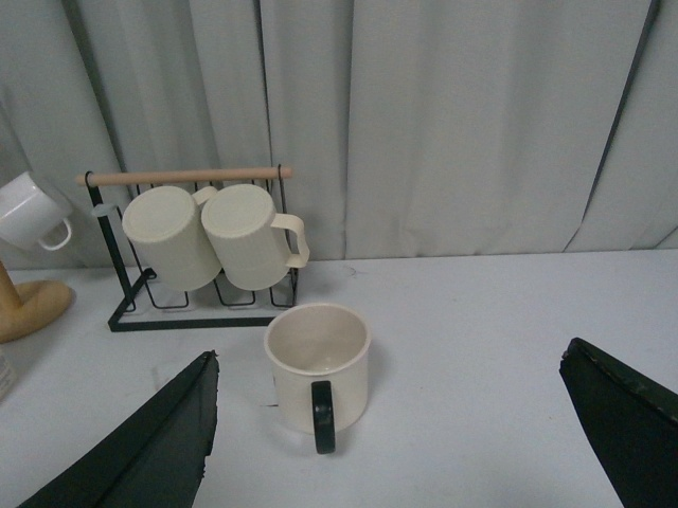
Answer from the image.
What's the distance to the spot at (499,39) from the camera position?
[A] 469 millimetres
[B] 221 millimetres
[A] 469 millimetres
How much distance lies between the spot at (21,155) and the spot at (446,322), point to point?
[A] 571 millimetres
[B] 915 millimetres
[A] 571 millimetres
How far is the spot at (499,39) to the spot at (485,143)?
[A] 119 millimetres
[B] 76 millimetres
[A] 119 millimetres
How far from the camera would you say the spot at (446,322) is?
[A] 790 millimetres
[B] 517 millimetres
[B] 517 millimetres
Report the depth value at the spot at (21,155).
[A] 278 millimetres
[B] 525 millimetres
[C] 147 millimetres
[B] 525 millimetres
Estimate the camera's range to the spot at (485,143).
[A] 377 millimetres
[B] 187 millimetres
[C] 535 millimetres
[D] 265 millimetres
[C] 535 millimetres
